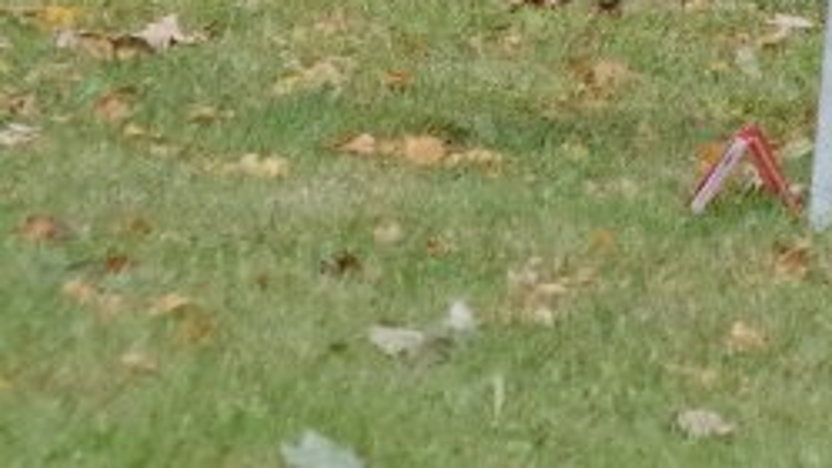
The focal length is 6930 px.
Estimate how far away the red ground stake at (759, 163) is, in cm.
1225.3
